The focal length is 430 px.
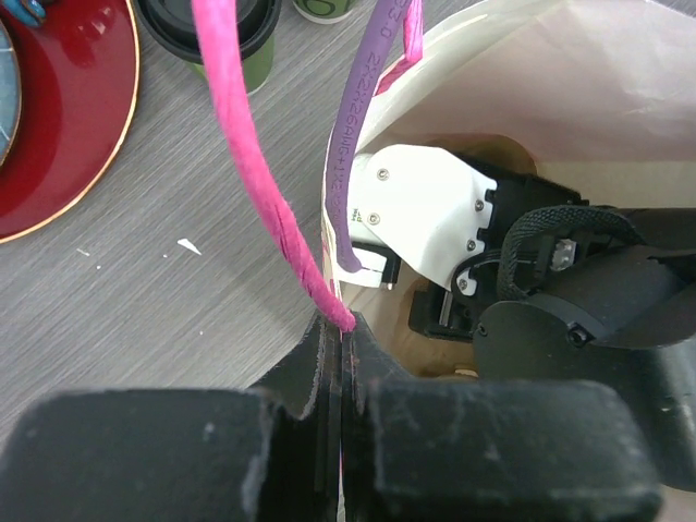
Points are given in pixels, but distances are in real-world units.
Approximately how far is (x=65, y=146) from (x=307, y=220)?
20.8cm

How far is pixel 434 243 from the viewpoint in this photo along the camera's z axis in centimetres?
19.7

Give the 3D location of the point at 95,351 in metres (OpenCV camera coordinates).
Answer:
(-0.215, 0.077, 0.361)

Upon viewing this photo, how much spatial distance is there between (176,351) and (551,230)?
31.5 centimetres

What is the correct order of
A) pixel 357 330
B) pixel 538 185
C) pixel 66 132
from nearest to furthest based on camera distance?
pixel 357 330
pixel 538 185
pixel 66 132

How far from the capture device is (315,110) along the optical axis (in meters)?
0.375

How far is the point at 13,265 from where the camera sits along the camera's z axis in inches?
13.90

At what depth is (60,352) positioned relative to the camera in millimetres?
359

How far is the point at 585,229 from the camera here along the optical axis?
6.79 inches

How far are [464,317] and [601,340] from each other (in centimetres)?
11.5

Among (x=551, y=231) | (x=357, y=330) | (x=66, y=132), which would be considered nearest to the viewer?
(x=357, y=330)

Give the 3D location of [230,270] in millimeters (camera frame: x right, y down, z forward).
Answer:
(-102, 9, 371)

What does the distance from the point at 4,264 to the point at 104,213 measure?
0.090 meters

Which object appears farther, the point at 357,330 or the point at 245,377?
the point at 245,377

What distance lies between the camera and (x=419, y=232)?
0.195m

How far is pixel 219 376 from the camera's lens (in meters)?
0.373

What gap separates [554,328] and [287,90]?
324 millimetres

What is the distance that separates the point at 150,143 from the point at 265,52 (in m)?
0.134

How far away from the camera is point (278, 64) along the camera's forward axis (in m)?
0.371

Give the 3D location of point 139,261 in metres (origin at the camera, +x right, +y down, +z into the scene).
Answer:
(-0.177, 0.000, 0.363)

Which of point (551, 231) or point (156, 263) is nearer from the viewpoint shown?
point (551, 231)

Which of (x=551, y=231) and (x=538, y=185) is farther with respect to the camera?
(x=538, y=185)

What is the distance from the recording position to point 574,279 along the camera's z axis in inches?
5.05
